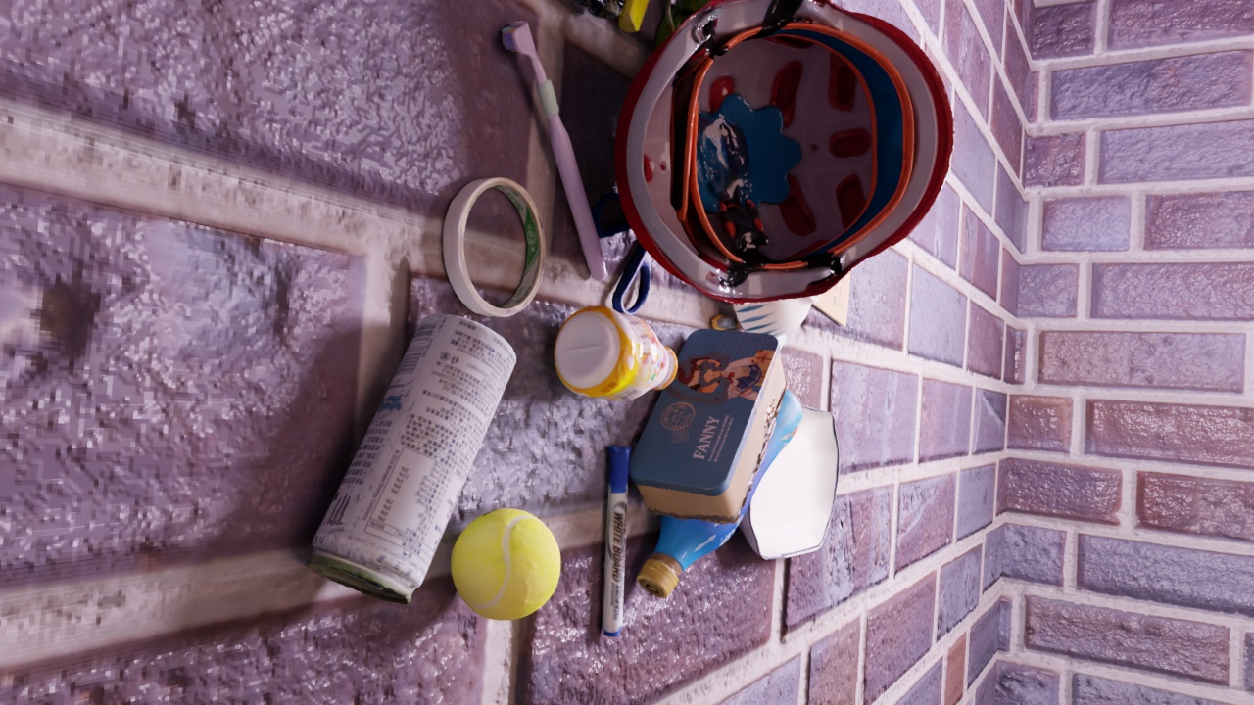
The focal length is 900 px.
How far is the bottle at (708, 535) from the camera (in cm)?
77.7
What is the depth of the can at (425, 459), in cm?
47.5
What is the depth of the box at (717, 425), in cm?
74.2
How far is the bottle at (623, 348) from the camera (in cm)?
64.4
